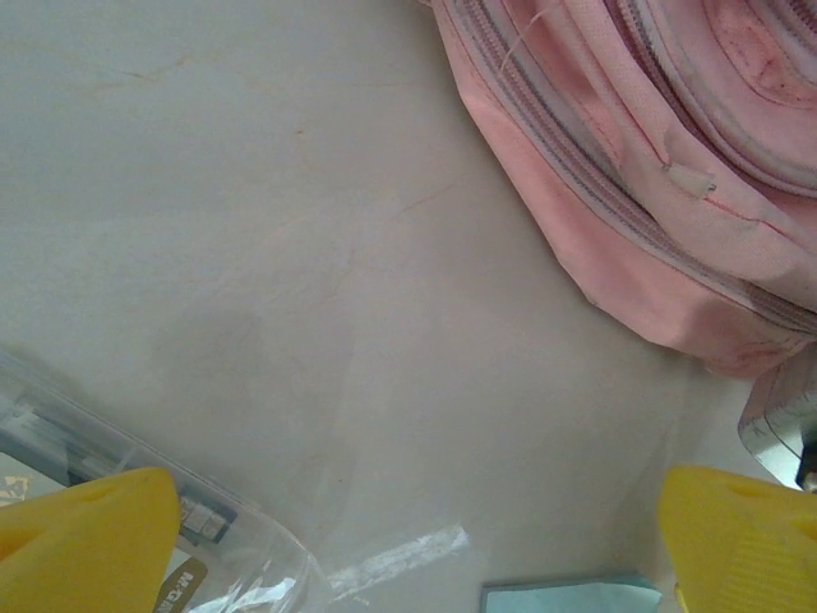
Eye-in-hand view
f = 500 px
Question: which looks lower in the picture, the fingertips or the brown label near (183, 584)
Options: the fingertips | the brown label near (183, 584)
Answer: the brown label near (183, 584)

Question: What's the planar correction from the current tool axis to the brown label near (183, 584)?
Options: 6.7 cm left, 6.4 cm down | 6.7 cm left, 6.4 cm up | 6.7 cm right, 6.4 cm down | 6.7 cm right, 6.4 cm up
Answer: 6.7 cm left, 6.4 cm down

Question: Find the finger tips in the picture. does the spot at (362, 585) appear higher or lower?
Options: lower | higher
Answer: lower

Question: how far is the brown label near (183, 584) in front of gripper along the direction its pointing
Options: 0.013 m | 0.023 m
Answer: 0.023 m

